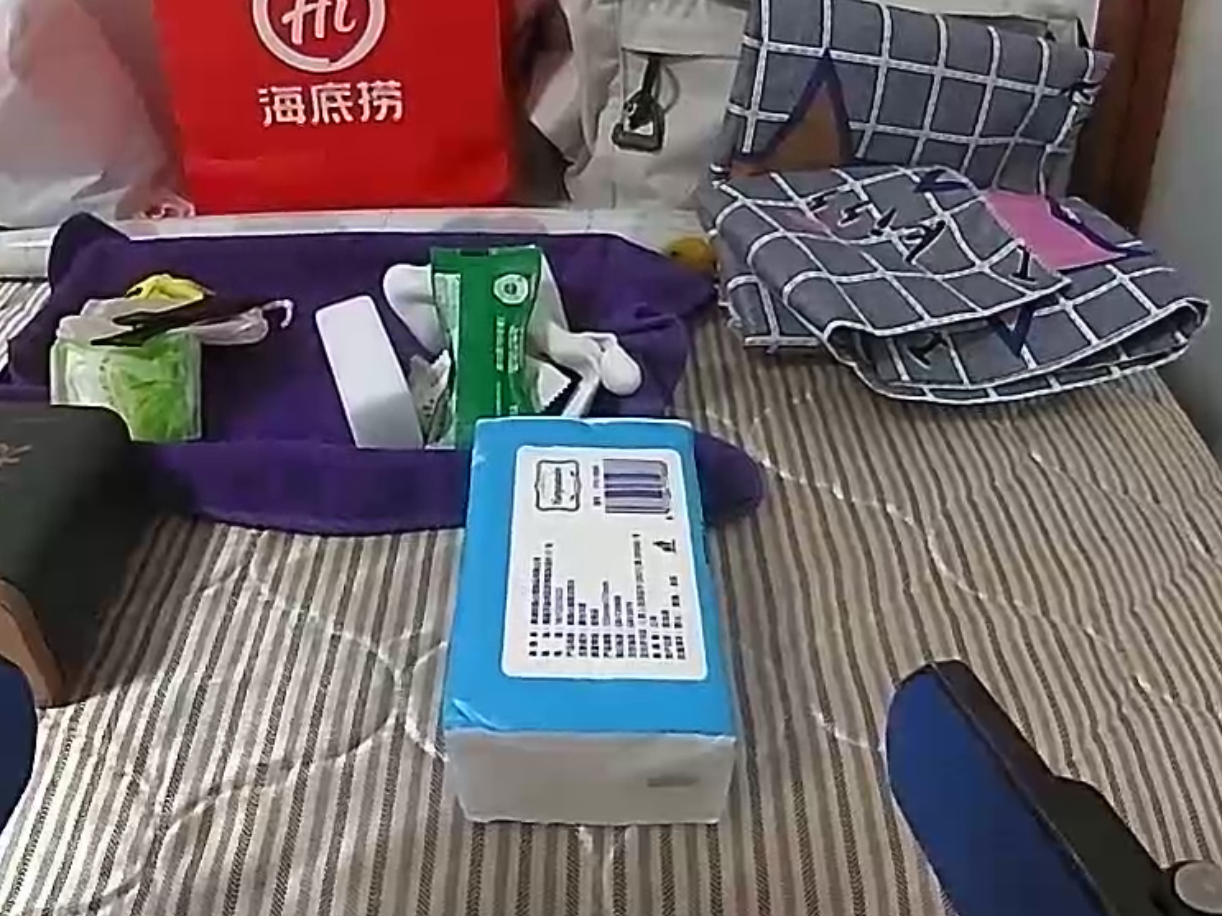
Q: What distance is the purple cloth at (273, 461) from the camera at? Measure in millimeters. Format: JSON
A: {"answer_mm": 437}
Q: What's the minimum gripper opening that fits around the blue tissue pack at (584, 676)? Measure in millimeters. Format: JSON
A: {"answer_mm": 88}
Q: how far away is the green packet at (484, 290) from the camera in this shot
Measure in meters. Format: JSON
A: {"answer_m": 0.49}
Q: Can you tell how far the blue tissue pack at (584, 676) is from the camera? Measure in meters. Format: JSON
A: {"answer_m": 0.30}
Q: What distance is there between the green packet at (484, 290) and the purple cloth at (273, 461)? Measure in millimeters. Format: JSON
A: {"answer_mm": 133}
